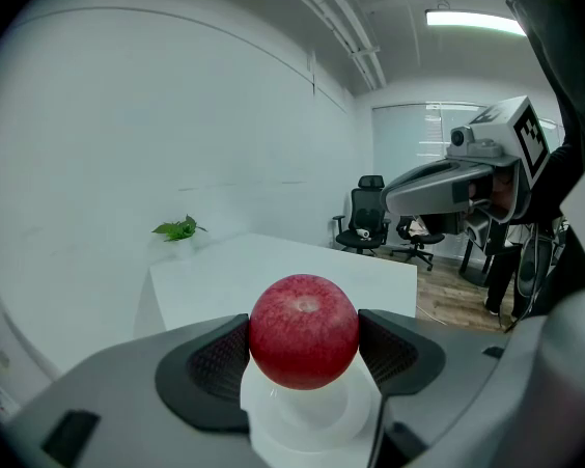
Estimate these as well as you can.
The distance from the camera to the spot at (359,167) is 257 cm.
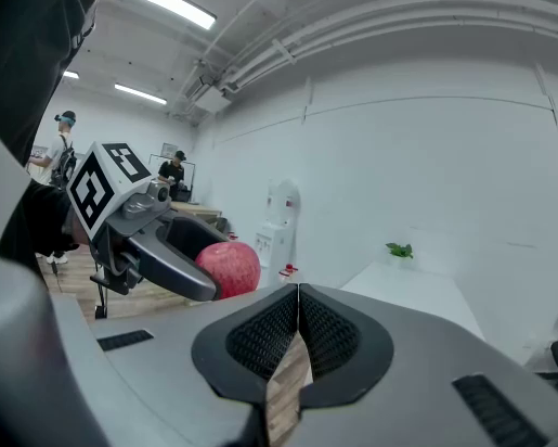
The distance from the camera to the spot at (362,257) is 124 cm.
